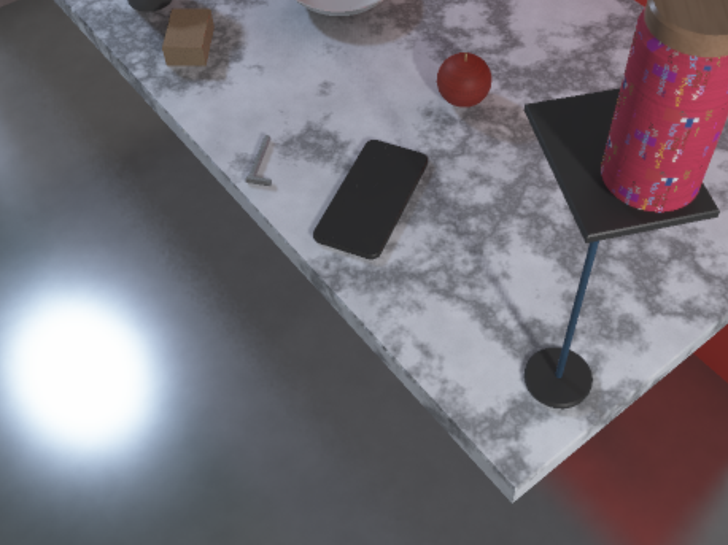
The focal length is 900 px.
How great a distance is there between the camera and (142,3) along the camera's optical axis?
1.185 meters

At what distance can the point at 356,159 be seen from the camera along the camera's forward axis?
1.017m

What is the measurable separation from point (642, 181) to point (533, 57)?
2.020 feet

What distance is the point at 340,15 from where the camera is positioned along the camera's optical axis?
1.149 m

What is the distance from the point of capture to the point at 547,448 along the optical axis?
2.660ft

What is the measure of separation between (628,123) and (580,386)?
0.370 m

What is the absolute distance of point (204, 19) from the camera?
1138mm

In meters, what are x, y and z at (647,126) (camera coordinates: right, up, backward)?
(0.165, 0.085, -0.513)

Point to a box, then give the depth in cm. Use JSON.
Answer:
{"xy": [188, 37], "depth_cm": 111.9}

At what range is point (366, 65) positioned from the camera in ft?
3.681

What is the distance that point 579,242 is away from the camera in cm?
94.7

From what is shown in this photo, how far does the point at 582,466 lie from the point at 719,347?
1.098 feet

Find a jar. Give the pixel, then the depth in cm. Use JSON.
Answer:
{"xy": [679, 88], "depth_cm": 48.2}

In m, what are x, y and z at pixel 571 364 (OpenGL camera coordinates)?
(0.197, -0.088, -0.851)

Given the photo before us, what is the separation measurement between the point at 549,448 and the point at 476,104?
1.422 feet

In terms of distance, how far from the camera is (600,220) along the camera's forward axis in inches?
22.41
